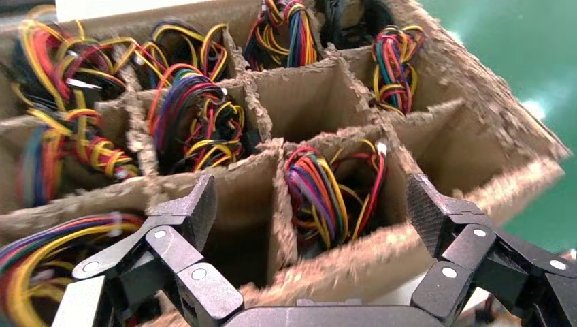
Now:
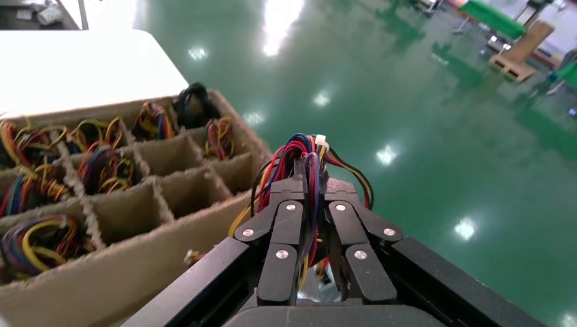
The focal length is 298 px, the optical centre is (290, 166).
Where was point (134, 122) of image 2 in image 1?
[248, 34]
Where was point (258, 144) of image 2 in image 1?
[486, 81]
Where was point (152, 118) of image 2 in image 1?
[279, 25]
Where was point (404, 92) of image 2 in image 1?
out of view
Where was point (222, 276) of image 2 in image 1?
on the gripper
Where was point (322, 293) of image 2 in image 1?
out of view
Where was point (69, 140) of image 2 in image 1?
[139, 64]
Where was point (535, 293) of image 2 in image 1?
out of view
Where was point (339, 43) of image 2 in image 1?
out of view
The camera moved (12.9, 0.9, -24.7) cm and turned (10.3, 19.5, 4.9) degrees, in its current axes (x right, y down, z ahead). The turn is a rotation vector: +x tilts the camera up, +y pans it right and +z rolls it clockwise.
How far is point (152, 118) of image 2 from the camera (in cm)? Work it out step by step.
Same point in image 1: (279, 25)
Lens distortion: small
Corrected for the turn = (279, 25) rotated by (-10.3, -19.5, -4.9) degrees = (166, 84)
Parallax in y = 84 - 118 = -34 px
Pixels from centre = 84 - 166 = -82 px
Depth = (focal length * move down - pixels from centre * move ahead) / parallax = (298 * 0.9 - (-82) * (-24.7)) / (-34) = (268.2 - 2025.4) / (-34) = -1757.2 / (-34) = 51.7 cm
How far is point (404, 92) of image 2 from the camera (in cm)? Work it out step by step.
Same point in image 1: out of view, so can't triangulate
Estimated depth ≈ 285.6 cm
